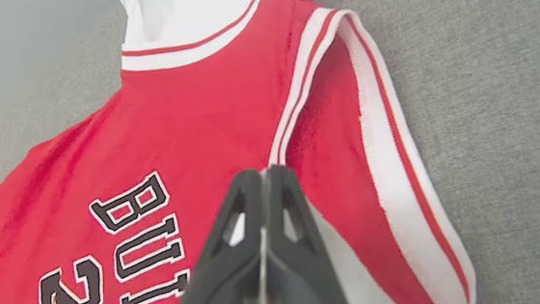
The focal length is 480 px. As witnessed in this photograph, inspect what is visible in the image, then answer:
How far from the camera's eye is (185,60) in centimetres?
27.5

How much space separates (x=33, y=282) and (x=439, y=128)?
29.6 centimetres

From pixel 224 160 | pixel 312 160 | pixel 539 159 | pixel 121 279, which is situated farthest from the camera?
pixel 121 279

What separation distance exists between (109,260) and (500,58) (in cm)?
23.4

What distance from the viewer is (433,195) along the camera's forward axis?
178 mm

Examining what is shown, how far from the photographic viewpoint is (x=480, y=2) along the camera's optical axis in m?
0.191

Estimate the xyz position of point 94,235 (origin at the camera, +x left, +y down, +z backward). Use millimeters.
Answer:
(111, 53, -297)

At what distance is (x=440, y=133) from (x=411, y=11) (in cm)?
6.0

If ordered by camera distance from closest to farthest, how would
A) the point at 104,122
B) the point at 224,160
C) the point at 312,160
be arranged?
1. the point at 312,160
2. the point at 224,160
3. the point at 104,122

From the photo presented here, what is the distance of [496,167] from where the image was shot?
170 mm

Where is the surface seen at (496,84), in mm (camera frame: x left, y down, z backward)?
(-84, -25, -178)

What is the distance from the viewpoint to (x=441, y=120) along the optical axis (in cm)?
18.6

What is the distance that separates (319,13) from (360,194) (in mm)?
79

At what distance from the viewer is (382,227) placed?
0.608 ft

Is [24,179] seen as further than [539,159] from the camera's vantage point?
Yes

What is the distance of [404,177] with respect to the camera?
185 millimetres

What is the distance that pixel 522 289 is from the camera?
157mm

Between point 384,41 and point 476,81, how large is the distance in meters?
0.047

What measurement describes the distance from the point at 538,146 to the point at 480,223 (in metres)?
0.033

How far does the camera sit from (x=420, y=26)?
0.204 m

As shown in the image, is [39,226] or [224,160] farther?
[39,226]

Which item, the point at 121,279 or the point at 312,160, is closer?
the point at 312,160

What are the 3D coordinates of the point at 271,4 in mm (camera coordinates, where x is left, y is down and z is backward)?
(0, -75, -239)
